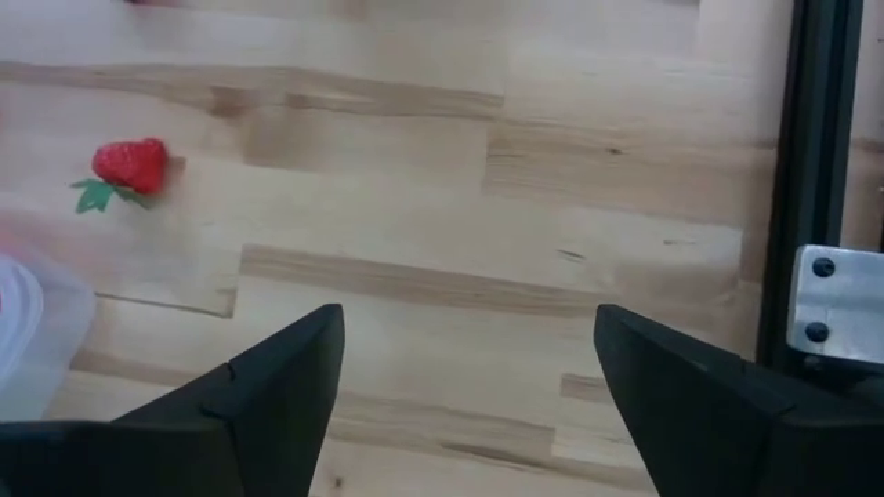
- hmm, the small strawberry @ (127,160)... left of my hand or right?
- Left
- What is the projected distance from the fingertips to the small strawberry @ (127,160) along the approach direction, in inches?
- 5.7 inches
